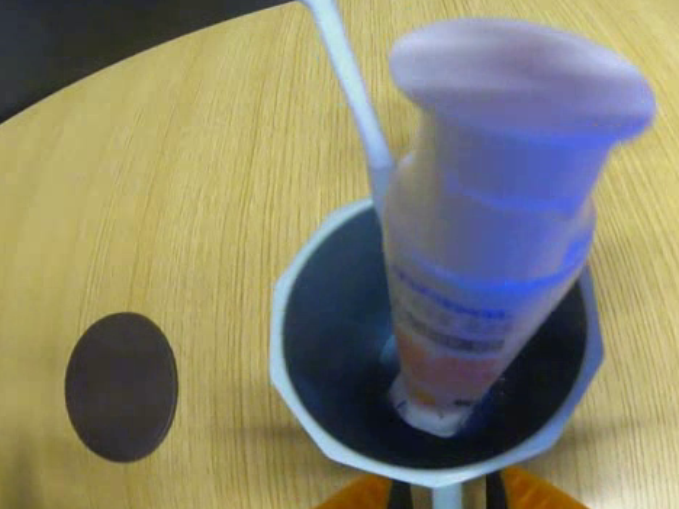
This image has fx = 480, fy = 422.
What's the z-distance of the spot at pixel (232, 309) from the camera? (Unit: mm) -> Somewhere near 257 mm.
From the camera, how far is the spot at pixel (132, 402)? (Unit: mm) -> It's about 247 mm away.
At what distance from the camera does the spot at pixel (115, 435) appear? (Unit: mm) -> Looks like 242 mm.
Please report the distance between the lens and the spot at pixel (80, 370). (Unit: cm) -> Its depth is about 26.7 cm.
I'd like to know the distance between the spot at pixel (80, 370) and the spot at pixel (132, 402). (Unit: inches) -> Just about 2.1 in.
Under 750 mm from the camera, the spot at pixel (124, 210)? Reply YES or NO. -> YES.
